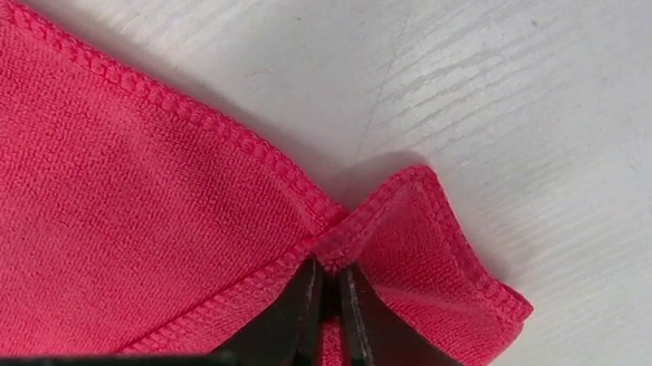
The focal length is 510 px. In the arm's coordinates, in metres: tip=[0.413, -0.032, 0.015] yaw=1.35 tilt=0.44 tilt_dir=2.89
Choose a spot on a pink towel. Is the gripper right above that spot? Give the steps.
Pink towel: pixel (96, 214)
Going straight down, the gripper lands at: (331, 272)
Offset right in the image ≈ -0.066 m
Offset up in the image ≈ 0.018 m
Image right, in the arm's axes = (cos(yaw), sin(yaw)) = (cos(1.35), sin(1.35)) = (0.219, 0.976)
Image up, in the arm's axes = (-sin(yaw), cos(yaw)) = (-0.976, 0.219)
Move = offset right × image right + offset up × image up = -0.066 × (0.219, 0.976) + 0.018 × (-0.976, 0.219) = (-0.032, -0.060) m
Goal = tip + move = (0.413, -0.032) + (-0.032, -0.060) = (0.381, -0.092) m
Length of the move = √((-0.032)² + (-0.060)²) = 0.068 m
Lined up (within 0.02 m)? 0.068 ≥ 0.02, so no
